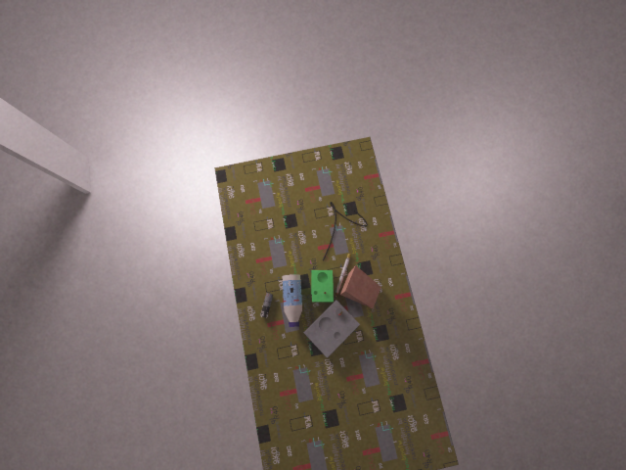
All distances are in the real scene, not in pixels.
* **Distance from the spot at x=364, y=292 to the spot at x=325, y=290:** 119 millimetres
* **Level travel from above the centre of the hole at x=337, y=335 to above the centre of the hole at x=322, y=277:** 169 millimetres
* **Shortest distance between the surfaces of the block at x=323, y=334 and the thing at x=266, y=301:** 116 millimetres
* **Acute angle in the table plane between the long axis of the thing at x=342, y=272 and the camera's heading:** 21 degrees
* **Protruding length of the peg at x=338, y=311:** 12 millimetres
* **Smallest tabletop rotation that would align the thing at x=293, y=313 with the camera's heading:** 2 degrees
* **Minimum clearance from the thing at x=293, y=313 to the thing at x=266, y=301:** 33 millimetres
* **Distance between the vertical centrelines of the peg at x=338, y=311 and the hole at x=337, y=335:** 66 millimetres
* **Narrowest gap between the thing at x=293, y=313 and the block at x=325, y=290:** 29 millimetres
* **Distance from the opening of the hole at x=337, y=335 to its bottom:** 4 millimetres
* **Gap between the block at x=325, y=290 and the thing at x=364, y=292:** 23 millimetres
